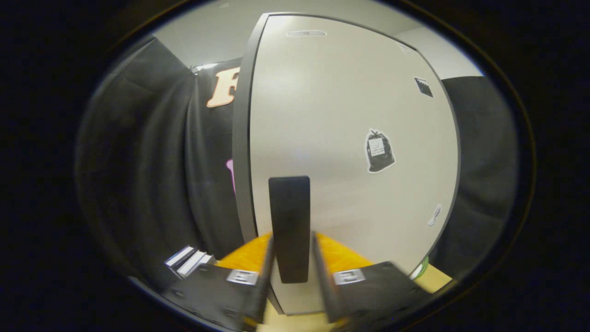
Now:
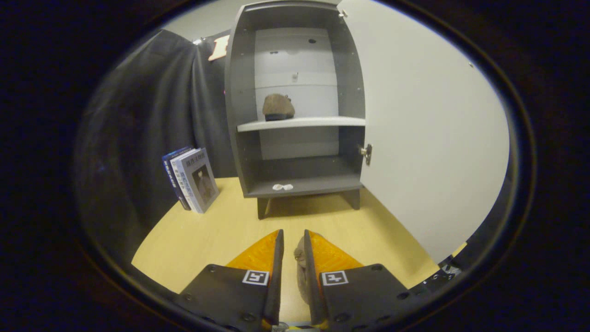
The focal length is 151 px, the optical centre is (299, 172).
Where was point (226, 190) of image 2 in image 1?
hidden
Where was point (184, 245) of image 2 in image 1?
out of view
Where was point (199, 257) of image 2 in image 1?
out of view
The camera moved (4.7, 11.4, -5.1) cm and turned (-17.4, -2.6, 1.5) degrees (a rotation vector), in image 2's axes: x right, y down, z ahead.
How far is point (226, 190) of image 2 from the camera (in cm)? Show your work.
Match in image 1: hidden, so can't triangulate
Depth by eye ≈ 42.3 cm
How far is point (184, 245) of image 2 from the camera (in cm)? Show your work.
Match in image 1: out of view, so can't triangulate
Depth by eye ≈ 21.0 cm
